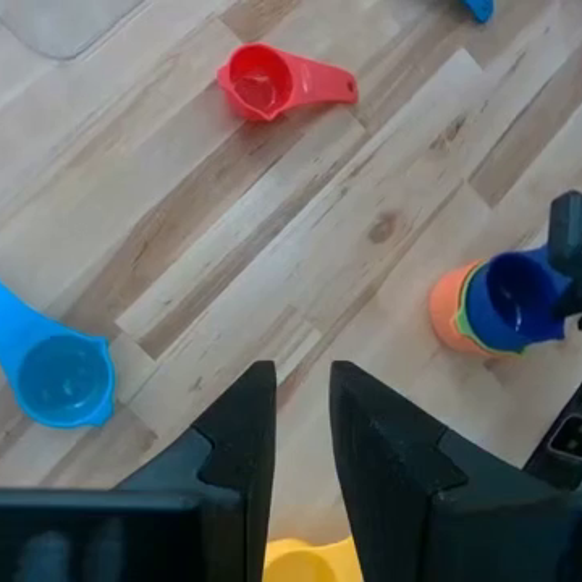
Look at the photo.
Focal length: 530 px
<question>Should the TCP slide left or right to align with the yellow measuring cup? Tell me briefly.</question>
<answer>Right!</answer>
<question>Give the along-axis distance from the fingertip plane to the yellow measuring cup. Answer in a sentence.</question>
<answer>That'd be 21 cm.</answer>
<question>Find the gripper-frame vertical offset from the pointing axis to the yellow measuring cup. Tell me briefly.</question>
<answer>Approximately 26 cm down.</answer>
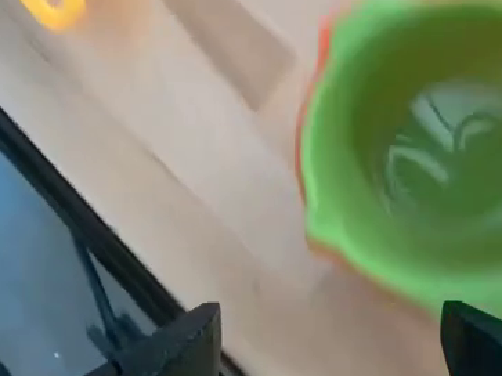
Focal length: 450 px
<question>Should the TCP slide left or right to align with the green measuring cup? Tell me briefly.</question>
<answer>Right!</answer>
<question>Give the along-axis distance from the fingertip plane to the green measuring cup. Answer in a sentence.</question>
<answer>That'd be 6 cm.</answer>
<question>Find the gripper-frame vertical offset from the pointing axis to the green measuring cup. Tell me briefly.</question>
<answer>Approximately 4 cm up.</answer>
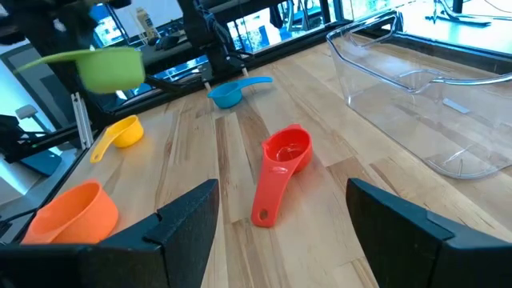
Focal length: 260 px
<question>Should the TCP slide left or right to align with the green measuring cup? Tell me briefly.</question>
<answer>Left!</answer>
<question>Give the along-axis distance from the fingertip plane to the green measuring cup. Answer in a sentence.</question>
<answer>That'd be 24 cm.</answer>
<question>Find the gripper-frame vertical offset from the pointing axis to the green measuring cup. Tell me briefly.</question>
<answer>Approximately 3 cm up.</answer>
